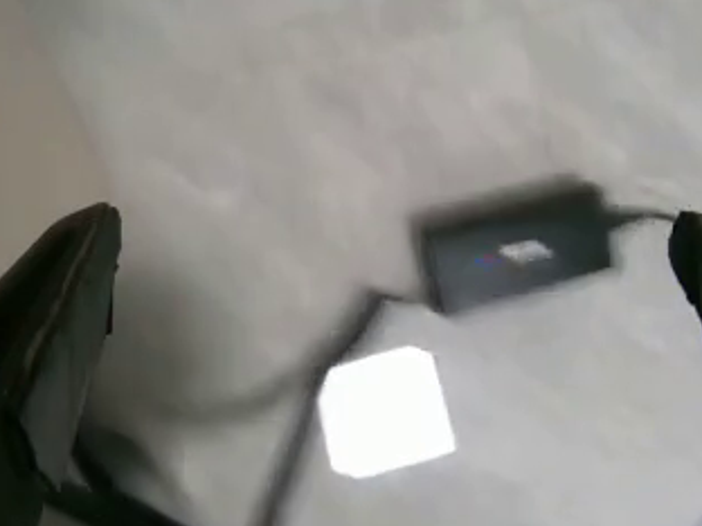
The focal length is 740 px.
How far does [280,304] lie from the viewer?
2.539ft

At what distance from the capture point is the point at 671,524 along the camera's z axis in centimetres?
85.9

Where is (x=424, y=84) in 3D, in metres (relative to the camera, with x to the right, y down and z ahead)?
(0.077, -0.190, 0.776)

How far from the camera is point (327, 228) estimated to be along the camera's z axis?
0.773m

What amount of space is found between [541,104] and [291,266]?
0.323m

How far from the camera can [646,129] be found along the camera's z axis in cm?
81.7

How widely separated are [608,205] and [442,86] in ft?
0.752

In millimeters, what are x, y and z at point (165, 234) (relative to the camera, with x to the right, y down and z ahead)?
(-191, -29, 753)

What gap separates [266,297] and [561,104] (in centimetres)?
38.2

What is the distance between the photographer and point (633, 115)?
814mm

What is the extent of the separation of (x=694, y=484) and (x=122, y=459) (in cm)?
64.5

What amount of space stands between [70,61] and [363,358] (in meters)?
0.427

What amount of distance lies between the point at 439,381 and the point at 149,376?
0.308 m

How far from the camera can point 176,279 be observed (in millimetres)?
759

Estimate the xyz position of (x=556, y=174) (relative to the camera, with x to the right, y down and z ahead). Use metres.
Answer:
(0.225, -0.098, 0.806)

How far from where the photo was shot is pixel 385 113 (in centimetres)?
77.2

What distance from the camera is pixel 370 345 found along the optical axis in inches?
31.02

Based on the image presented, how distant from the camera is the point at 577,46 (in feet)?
2.614
